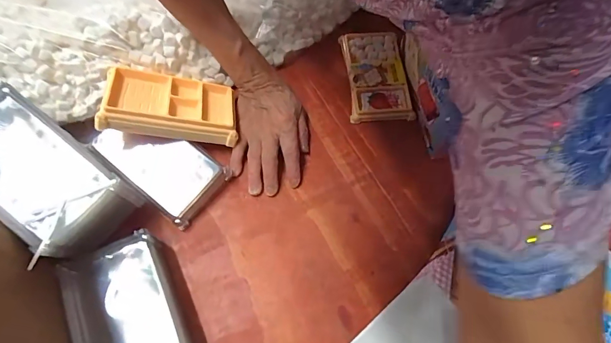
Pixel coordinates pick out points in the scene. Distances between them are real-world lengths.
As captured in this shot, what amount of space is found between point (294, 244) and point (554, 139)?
283 millimetres

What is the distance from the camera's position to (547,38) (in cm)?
14.2

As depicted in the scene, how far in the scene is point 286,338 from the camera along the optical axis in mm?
355

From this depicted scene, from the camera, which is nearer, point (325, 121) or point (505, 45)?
point (505, 45)

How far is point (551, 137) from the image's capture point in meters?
0.152

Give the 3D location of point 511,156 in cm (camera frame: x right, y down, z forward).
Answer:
(9.1, -0.6, 16.2)

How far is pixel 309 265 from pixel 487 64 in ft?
0.904

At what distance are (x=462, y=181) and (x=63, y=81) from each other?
17.37 inches

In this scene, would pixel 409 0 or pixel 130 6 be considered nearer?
pixel 409 0

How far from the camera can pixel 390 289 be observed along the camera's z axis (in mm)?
378

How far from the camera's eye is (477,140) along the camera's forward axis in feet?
0.573

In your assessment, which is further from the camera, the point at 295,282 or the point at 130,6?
the point at 130,6

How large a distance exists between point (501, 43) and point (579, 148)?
5.4cm

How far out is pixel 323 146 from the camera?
442mm

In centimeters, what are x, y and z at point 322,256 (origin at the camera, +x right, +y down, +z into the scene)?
(1.9, 9.0, 39.0)

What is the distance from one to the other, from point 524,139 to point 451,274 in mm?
209

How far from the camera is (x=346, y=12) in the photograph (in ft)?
1.712

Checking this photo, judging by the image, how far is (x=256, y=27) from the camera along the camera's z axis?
0.467m

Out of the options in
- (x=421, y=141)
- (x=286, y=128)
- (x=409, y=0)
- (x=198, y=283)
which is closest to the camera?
(x=409, y=0)

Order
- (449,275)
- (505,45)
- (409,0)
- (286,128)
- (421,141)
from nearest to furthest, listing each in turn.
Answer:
(505,45), (409,0), (449,275), (286,128), (421,141)

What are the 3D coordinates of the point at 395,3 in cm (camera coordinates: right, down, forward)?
(5.6, -10.6, 23.1)

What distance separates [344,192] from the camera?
1.382ft

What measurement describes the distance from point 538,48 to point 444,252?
0.242 metres
